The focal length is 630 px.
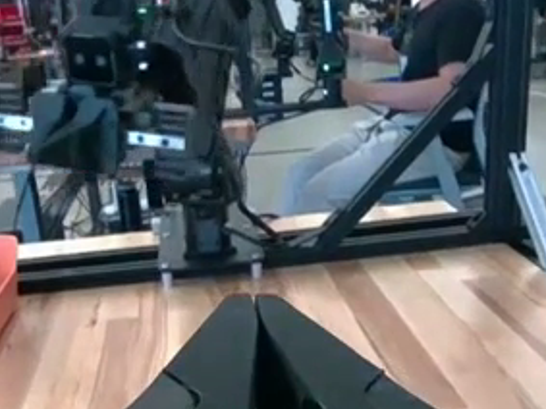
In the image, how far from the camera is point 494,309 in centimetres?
64.1

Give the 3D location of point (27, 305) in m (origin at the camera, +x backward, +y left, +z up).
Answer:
(-0.700, 0.286, -0.118)

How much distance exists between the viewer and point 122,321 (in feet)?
2.140

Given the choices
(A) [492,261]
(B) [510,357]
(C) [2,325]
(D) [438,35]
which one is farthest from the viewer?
(D) [438,35]

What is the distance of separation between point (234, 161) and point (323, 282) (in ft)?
0.591

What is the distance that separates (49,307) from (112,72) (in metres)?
0.324

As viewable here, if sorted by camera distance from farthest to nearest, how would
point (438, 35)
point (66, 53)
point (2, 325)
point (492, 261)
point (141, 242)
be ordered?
point (438, 35) → point (141, 242) → point (492, 261) → point (2, 325) → point (66, 53)

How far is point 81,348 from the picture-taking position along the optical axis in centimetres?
60.2

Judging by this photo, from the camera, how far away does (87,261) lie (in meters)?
0.772

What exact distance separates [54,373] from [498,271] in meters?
0.487

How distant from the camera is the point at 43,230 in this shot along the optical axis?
1803mm

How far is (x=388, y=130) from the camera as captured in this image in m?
1.999

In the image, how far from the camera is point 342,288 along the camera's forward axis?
27.74 inches

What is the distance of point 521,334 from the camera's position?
59.3 centimetres

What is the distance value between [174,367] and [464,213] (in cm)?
80.2

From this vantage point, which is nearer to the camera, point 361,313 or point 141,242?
point 361,313

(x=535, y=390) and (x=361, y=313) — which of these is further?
(x=361, y=313)

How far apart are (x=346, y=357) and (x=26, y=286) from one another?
72.5 cm

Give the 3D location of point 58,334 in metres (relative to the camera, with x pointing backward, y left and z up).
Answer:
(-0.630, 0.224, -0.136)

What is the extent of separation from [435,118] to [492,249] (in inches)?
6.97

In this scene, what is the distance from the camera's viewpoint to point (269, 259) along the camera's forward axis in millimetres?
761

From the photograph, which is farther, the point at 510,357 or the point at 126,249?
the point at 126,249

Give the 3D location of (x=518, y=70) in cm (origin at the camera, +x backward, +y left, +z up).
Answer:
(-73.8, -27.2, 15.1)
